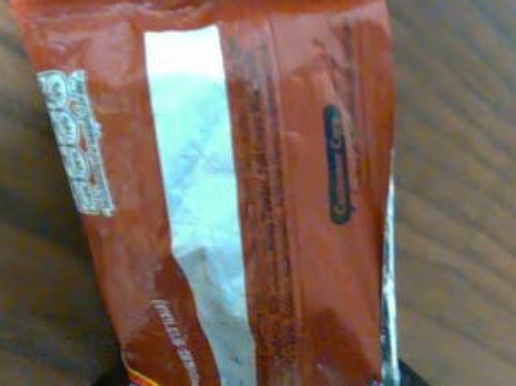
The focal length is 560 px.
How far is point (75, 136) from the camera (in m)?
0.071
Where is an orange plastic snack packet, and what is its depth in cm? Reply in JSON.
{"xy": [207, 26], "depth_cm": 6.9}
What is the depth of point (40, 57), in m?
0.069
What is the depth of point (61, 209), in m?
0.082
